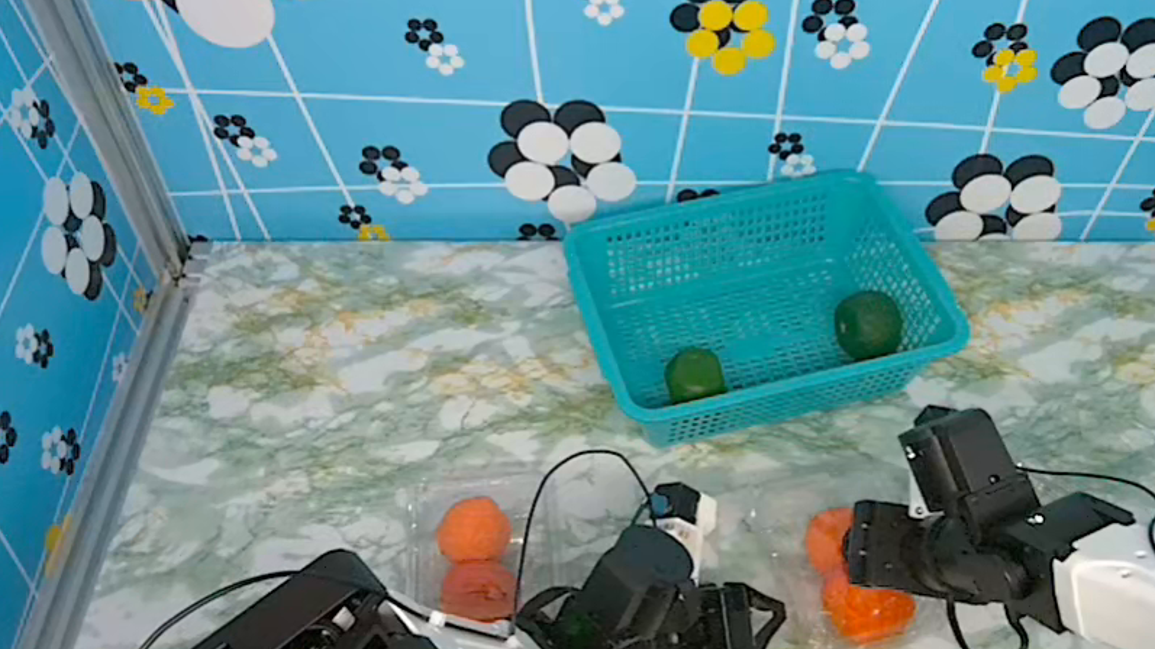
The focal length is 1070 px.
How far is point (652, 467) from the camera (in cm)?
104.6
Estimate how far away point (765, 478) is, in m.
1.04
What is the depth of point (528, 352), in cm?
113.7
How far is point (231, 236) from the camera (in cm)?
125.2
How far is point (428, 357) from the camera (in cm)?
113.4
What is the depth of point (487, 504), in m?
0.96
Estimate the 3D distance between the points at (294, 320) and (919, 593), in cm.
71.7
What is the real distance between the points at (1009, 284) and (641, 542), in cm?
66.0
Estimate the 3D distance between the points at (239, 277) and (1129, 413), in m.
0.97
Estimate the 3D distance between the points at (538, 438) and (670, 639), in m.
0.33
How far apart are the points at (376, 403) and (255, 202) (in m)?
0.31
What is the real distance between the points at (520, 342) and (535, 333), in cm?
2.0
